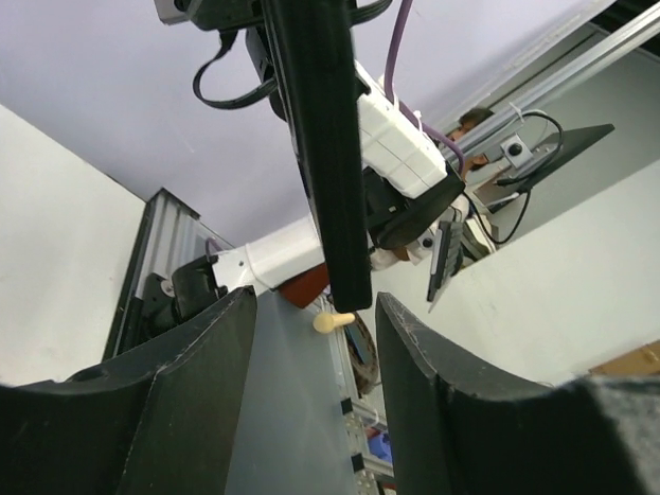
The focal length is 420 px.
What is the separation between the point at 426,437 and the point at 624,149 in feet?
10.29

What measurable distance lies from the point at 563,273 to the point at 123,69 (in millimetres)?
2355

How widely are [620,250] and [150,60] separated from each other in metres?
2.41

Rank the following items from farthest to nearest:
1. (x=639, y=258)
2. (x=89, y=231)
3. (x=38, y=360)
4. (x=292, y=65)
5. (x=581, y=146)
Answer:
(x=639, y=258) > (x=581, y=146) > (x=89, y=231) > (x=38, y=360) > (x=292, y=65)

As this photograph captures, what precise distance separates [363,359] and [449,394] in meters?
1.38

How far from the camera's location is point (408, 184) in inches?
17.14

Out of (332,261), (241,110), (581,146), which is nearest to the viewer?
(332,261)

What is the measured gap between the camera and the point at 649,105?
2634 millimetres

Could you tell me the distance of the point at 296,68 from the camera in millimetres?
75

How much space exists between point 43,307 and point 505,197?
0.64 m

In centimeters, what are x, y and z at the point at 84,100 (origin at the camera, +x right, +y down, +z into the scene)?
(-38.4, -23.0, 64.4)

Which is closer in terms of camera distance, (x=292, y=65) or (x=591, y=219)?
(x=292, y=65)

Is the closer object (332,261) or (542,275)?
(332,261)

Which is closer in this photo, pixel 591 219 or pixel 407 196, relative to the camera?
pixel 407 196

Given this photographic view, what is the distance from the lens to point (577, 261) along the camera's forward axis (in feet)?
7.51

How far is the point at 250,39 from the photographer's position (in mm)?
284

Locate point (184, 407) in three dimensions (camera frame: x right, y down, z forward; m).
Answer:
(-0.028, 0.031, 0.079)

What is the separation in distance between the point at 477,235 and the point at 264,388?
2372mm

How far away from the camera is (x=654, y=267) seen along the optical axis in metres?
2.06

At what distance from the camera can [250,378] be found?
0.70 meters

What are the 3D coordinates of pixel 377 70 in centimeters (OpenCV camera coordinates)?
(8.5, -31.4, 74.0)

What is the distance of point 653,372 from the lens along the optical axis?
1758mm

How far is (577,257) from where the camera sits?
2299 millimetres
